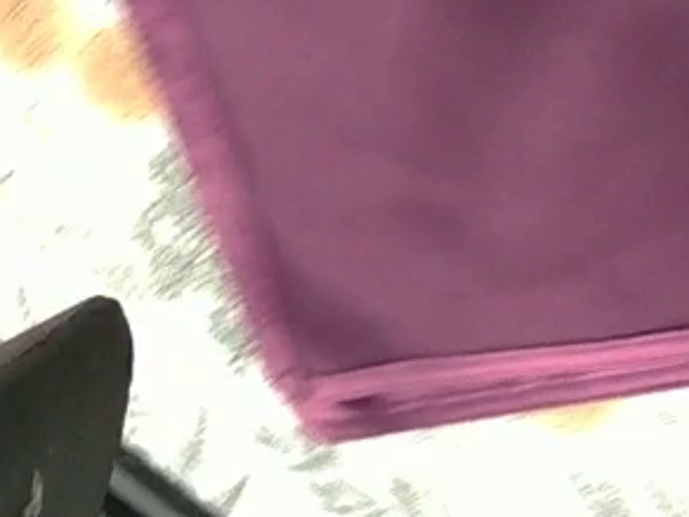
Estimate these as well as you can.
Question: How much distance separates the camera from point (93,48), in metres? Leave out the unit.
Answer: 0.291

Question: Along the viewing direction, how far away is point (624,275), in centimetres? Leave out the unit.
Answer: 24.2

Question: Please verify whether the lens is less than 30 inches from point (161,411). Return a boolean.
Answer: True

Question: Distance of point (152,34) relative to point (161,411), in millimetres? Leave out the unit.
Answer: 121

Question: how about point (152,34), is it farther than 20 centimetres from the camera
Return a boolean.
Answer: True

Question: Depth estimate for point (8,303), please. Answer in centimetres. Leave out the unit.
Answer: 34.6

